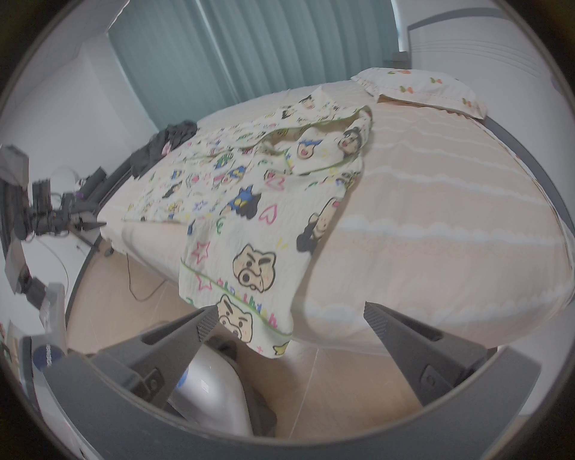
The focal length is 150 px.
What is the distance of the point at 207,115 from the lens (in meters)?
1.551

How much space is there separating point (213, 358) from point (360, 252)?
1.193ft

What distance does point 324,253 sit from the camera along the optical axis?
0.127 m

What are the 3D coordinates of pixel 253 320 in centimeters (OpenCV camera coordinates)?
(-3.0, 8.0, 12.6)

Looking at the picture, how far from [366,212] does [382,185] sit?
0.149ft

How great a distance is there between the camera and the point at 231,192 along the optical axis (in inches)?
8.00

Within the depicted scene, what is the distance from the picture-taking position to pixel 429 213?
11.8 cm

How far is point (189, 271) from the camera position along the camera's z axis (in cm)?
15.5

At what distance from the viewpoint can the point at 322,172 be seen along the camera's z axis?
0.587ft

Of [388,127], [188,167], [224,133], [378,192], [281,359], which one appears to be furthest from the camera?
[224,133]

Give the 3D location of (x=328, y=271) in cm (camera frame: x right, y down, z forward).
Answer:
(3.3, 3.3, 12.0)

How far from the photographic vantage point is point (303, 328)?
0.128 m

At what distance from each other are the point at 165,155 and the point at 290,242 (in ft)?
3.006

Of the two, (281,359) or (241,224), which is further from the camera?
(281,359)

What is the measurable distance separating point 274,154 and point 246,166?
0.176 feet

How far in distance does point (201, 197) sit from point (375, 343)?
296 mm

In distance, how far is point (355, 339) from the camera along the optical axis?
0.370ft

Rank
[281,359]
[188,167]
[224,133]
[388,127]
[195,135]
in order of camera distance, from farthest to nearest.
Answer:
1. [195,135]
2. [224,133]
3. [281,359]
4. [188,167]
5. [388,127]

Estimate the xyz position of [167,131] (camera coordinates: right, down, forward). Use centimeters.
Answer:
(-68.5, -57.0, 65.2)

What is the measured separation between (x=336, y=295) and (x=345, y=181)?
10.6cm

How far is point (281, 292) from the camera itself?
12.2 centimetres

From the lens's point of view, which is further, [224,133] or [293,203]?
[224,133]

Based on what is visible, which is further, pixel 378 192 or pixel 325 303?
pixel 378 192
